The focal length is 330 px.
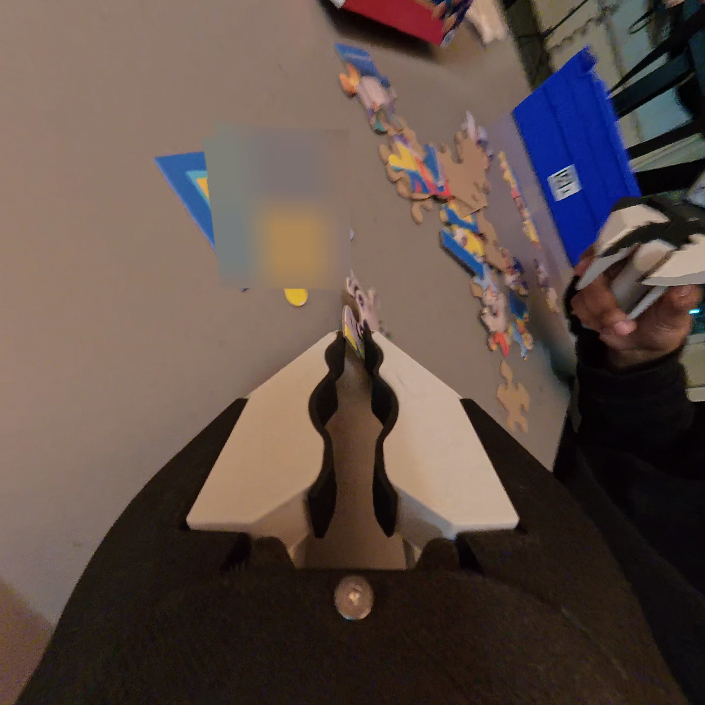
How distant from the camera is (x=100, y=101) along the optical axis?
0.413 ft

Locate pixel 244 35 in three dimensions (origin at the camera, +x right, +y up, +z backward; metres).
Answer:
(-0.056, 0.160, -0.182)

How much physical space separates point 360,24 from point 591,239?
47.0 centimetres

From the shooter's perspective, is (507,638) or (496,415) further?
(496,415)

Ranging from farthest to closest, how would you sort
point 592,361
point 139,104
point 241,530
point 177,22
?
1. point 592,361
2. point 177,22
3. point 139,104
4. point 241,530

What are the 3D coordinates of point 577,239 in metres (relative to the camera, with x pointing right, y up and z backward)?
(0.369, 0.181, -0.552)

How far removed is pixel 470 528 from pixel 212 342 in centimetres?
10.9

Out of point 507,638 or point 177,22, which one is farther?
point 177,22

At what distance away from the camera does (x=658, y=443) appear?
40.6 centimetres

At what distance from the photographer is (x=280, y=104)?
18.7 cm

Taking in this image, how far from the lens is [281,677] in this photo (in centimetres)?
4.0

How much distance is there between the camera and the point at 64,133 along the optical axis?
0.116 m

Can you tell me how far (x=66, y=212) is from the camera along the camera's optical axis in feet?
0.360

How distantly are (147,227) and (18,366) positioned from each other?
0.061m

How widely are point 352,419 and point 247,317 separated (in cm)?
7.1

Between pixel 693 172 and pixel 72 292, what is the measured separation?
2363 mm

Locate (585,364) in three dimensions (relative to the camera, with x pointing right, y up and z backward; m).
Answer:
(0.276, -0.017, -0.389)

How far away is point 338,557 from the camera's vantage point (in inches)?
5.62

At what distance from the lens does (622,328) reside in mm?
282

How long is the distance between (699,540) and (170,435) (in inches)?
16.98

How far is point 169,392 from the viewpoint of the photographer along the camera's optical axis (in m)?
0.116

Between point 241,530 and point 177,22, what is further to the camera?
point 177,22

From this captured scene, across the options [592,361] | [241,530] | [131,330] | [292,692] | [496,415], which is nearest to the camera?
[292,692]
